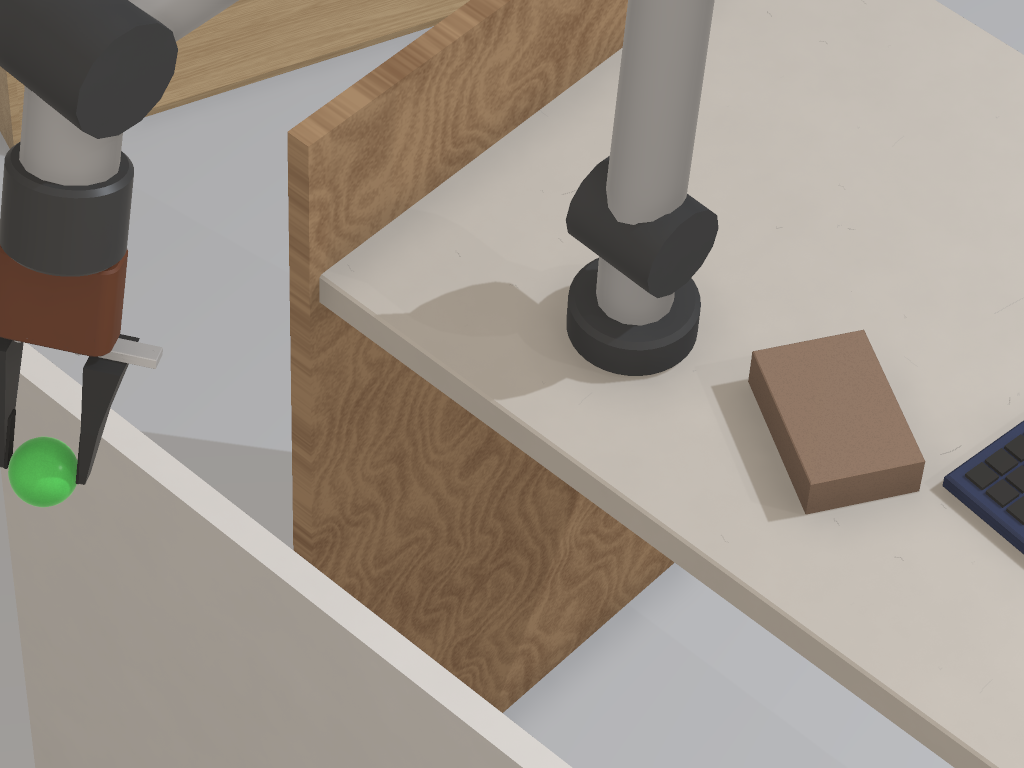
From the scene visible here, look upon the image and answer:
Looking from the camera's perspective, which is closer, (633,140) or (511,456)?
(633,140)

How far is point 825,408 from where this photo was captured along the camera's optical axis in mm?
2334

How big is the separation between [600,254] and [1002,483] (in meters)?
0.309

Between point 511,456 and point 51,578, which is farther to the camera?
point 511,456

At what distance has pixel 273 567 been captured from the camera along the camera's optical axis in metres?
2.098

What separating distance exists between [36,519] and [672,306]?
45.6 cm

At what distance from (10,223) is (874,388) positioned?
72.0 centimetres

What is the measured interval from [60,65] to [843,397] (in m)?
0.743

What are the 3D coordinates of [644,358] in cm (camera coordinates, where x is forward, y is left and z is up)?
(237.1, -9.0, 1.7)

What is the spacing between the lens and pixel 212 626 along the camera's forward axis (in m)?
2.202

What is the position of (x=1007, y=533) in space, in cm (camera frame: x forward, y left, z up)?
(230.2, -32.8, -9.9)

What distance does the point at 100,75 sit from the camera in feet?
5.835

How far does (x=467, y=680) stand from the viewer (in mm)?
3039

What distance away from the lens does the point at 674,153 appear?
2.253 metres

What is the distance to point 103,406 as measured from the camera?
191.0 cm

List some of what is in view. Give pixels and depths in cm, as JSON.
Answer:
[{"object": "box", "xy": [835, 422], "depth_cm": 232.6}]

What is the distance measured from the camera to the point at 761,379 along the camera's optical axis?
2357mm

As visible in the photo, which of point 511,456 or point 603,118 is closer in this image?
point 603,118
